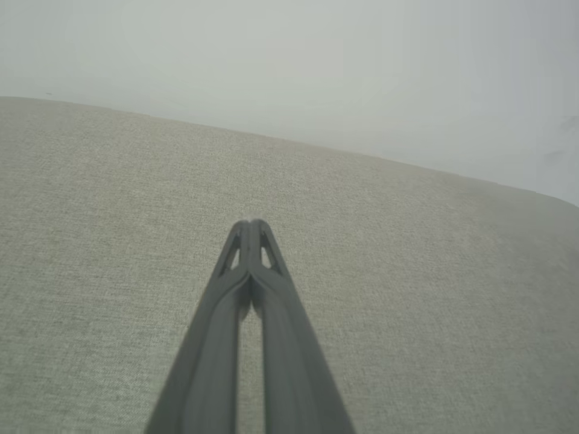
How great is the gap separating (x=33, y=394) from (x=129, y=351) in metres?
0.048

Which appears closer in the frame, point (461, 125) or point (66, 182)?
point (66, 182)

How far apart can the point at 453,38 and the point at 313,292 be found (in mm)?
564

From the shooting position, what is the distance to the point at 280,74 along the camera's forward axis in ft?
1.786

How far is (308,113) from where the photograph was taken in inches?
23.63

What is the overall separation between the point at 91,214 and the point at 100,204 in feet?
0.048

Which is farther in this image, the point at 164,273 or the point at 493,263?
the point at 493,263

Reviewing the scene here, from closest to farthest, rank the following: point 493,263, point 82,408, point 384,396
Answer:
point 82,408
point 384,396
point 493,263

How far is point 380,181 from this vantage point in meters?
0.403

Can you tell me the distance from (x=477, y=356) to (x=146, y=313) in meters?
0.238

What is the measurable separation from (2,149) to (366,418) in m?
0.384

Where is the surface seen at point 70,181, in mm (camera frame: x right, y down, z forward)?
(-197, -32, 248)

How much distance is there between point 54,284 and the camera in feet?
0.580

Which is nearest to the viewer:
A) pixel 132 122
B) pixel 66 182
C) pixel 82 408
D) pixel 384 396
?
pixel 82 408

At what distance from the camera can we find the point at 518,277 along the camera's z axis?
314mm

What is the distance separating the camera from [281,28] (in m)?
0.496

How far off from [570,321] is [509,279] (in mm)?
60

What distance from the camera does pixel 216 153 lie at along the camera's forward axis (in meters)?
0.355

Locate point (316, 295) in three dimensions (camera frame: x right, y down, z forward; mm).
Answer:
(20, 59, 228)

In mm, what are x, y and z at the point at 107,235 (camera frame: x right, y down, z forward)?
(-139, 14, 215)

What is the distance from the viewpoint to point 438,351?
0.224 meters

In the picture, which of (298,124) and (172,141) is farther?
(298,124)

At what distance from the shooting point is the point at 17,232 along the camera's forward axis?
0.640 ft
